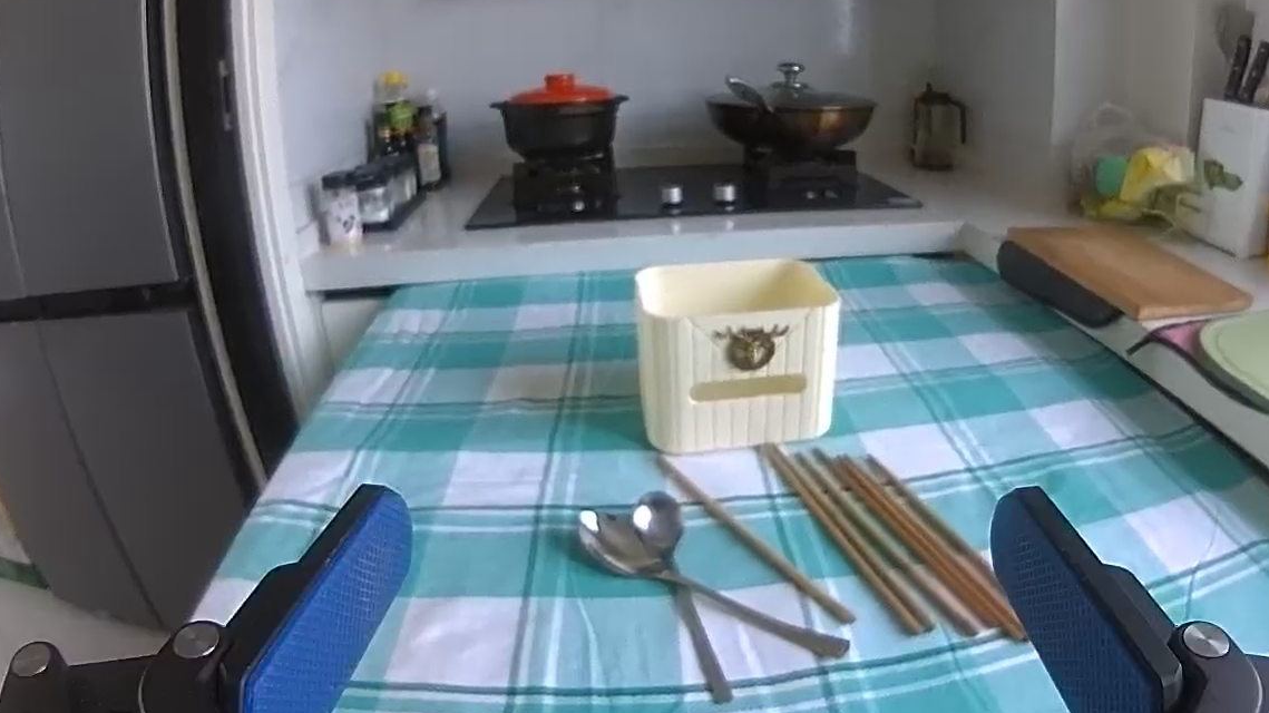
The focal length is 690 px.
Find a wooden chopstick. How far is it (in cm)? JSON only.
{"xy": [745, 535], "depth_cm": 46.3}
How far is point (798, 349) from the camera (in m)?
0.548
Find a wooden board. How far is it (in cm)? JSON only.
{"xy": [1135, 274], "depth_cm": 73.5}
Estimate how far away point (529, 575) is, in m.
0.427
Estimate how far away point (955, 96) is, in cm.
143.4
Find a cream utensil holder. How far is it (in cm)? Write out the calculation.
Position in the image: (733, 339)
Opposite edges: (639, 360), (836, 351)
Size in the image = sqrt((836 - 639)**2 + (360 - 351)**2) = 197 px
Physical size ~ 16.0 cm
Distance = focal length * physical size / size in the image = 690 * 16.0 / 197 = 56.0 cm
